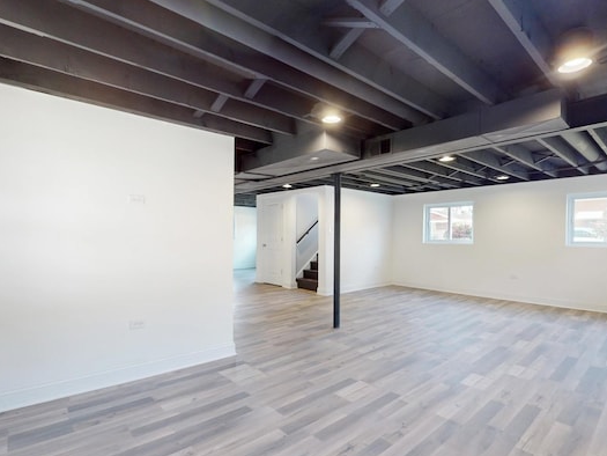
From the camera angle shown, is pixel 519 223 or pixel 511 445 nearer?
pixel 511 445

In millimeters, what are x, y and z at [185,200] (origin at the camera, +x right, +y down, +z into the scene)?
(-1208, -281, 3594)

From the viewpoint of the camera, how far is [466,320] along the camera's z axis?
516 centimetres

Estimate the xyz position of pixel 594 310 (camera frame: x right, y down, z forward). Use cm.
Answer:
(516, 146, 558)

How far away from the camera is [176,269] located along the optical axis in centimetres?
353

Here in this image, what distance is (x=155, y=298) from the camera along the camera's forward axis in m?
3.40

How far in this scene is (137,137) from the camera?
3.31 m

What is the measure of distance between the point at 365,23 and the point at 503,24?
909 millimetres

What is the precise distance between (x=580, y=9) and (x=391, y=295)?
6.07 meters

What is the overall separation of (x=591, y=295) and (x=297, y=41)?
677cm

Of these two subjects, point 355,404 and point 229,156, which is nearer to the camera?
point 355,404

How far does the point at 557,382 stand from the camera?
9.74 feet

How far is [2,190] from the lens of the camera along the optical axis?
2.77 metres

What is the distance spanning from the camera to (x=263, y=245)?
9.22 m

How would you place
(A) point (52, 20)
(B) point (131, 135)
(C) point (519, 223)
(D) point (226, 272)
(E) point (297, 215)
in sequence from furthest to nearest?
(E) point (297, 215) → (C) point (519, 223) → (D) point (226, 272) → (B) point (131, 135) → (A) point (52, 20)

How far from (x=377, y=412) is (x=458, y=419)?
597 millimetres

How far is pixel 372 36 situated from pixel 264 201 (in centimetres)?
713

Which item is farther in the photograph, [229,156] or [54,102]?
[229,156]

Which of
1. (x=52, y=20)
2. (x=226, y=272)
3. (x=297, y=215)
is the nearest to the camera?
(x=52, y=20)

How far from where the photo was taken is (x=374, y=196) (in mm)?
8350

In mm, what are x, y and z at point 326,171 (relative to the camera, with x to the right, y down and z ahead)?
(341, -794, 4767)

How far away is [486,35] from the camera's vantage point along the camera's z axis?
210 cm

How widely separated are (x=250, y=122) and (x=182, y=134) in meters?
0.75
